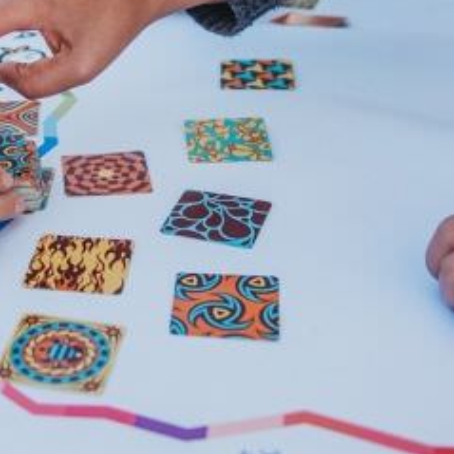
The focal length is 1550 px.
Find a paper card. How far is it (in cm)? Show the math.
Pixel: (59, 354)
Edges: (2, 356), (118, 348)
Size in the image = sqrt((118 - 2)^2 + (356 - 348)^2) = 116 px
Actual size: about 6.0 cm
Distance = focal length * actual size / size in the image = 1550 * 6.0 / 116 = 80.2 cm
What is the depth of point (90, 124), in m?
0.98
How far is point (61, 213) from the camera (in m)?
0.89
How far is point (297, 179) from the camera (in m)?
0.91
